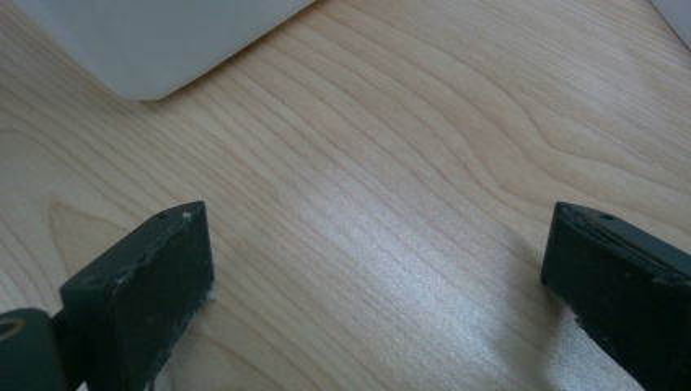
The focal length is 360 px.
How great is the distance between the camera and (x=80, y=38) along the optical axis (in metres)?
0.10

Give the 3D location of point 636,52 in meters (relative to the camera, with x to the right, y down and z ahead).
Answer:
(0.114, -0.056, 0.138)

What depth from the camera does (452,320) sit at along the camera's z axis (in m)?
0.10

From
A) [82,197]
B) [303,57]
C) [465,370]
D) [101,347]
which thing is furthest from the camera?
[303,57]

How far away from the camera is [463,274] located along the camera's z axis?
100mm

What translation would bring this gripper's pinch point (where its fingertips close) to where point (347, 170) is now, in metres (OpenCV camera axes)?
(-0.008, -0.015, 0.003)

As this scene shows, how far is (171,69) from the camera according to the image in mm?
117

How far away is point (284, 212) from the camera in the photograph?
108mm

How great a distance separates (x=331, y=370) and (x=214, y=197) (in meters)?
0.06

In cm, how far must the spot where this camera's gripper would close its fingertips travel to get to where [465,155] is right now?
3.7

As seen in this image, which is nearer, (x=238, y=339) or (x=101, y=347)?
(x=101, y=347)

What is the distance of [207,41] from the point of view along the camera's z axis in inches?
4.71

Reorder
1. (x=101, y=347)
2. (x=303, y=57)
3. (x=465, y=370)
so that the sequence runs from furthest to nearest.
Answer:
1. (x=303, y=57)
2. (x=465, y=370)
3. (x=101, y=347)

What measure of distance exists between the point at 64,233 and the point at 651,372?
0.14 meters

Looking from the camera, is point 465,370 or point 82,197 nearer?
point 465,370

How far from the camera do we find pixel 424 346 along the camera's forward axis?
0.09 metres

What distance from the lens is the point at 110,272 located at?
0.06 metres

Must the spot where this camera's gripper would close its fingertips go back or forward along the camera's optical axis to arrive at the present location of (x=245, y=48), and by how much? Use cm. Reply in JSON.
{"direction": "forward", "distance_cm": 2.7}

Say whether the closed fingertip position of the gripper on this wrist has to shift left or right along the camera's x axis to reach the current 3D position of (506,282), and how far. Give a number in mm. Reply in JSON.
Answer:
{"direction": "right", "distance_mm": 36}

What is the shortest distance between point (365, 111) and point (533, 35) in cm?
8.0

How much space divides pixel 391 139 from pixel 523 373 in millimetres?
77

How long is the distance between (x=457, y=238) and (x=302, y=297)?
48 millimetres

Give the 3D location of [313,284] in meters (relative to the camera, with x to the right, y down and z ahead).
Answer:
(-0.009, 0.025, 0.099)

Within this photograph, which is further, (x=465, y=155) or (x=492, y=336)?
(x=465, y=155)

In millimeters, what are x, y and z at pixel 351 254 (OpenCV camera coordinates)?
(2, 17, 102)

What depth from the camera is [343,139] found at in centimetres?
12.0
